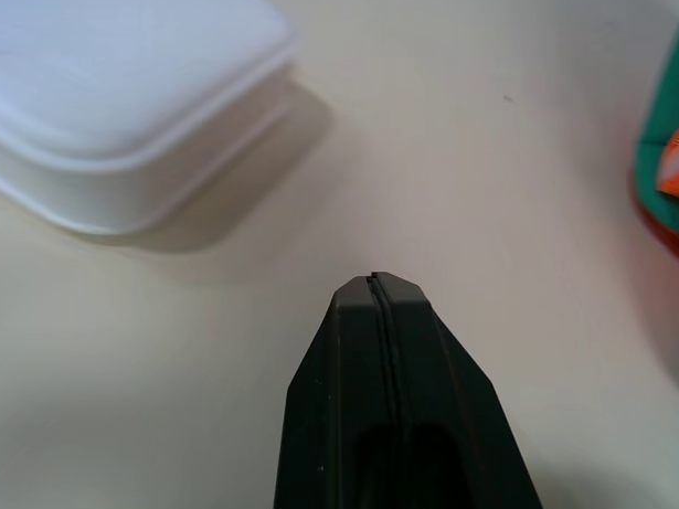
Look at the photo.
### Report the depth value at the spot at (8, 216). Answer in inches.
3.9 inches

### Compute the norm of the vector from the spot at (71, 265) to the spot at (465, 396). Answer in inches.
3.4 inches

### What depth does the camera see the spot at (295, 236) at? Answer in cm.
11.5 centimetres

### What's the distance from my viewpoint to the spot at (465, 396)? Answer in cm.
6.1 centimetres

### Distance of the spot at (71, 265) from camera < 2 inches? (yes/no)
no

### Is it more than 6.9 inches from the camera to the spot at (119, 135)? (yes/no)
no

